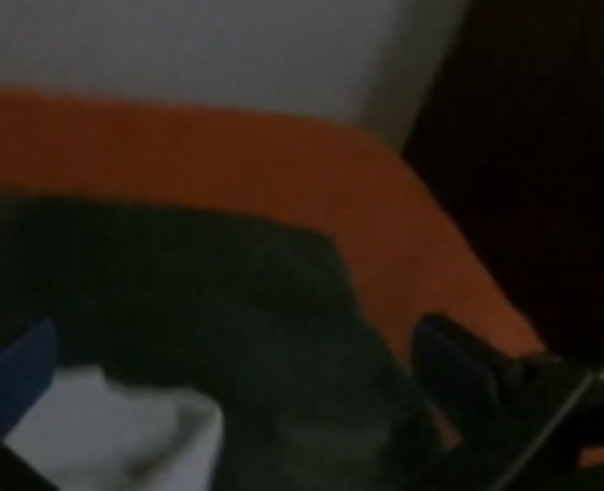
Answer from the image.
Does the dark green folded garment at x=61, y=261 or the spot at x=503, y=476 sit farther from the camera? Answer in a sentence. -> I think the dark green folded garment at x=61, y=261.
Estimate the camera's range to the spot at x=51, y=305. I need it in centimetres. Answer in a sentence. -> The depth is 26.9 cm.
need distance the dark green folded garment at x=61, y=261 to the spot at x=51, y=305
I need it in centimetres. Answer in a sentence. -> I'd say 2.8 cm.
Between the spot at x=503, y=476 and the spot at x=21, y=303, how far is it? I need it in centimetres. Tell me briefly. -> Close to 24.1 cm.
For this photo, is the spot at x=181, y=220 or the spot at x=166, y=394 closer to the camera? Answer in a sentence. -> The spot at x=166, y=394 is nearer the lens.
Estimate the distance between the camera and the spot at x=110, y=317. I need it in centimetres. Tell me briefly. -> Roughly 27.9 cm.
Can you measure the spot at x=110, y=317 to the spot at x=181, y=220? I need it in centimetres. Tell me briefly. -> About 8.5 cm, straight-line.
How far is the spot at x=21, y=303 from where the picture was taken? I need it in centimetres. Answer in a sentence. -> That's 26.3 cm.
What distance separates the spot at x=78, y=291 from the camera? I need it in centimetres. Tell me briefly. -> Maybe 28.2 cm.
